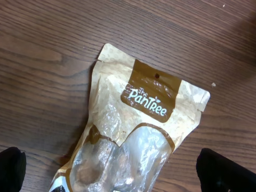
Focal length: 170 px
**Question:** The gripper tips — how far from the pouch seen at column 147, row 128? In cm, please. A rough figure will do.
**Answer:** approximately 13 cm

